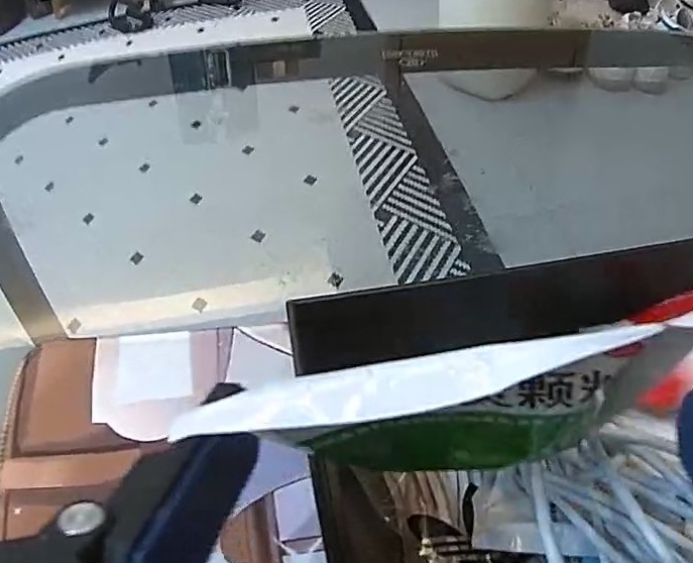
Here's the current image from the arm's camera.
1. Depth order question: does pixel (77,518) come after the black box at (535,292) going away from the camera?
no
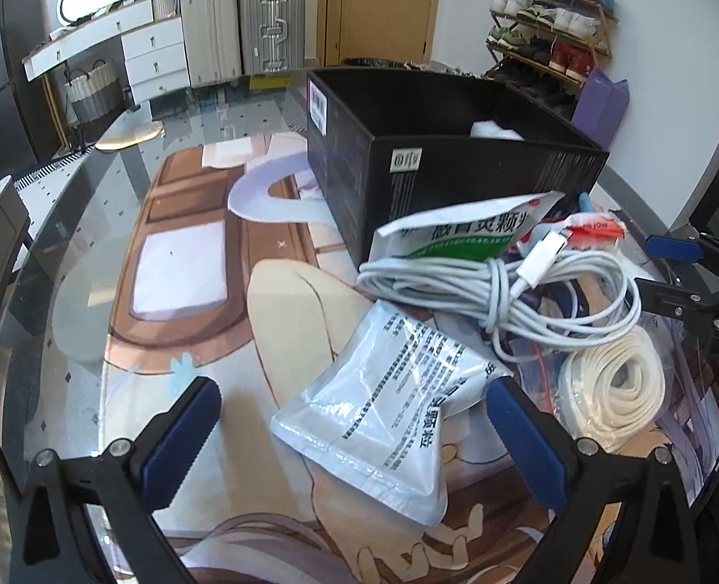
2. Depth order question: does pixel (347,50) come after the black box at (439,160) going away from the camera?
yes
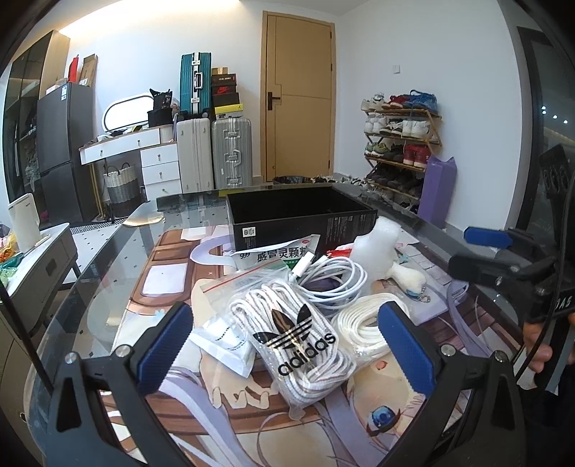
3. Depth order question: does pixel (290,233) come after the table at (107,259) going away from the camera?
no
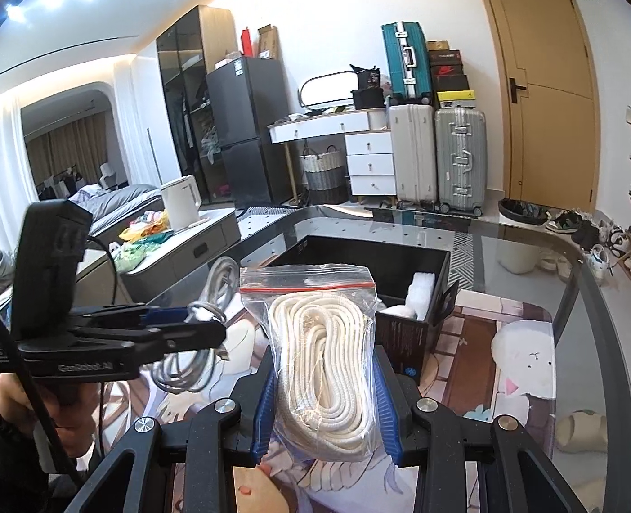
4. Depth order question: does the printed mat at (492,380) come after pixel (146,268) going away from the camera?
no
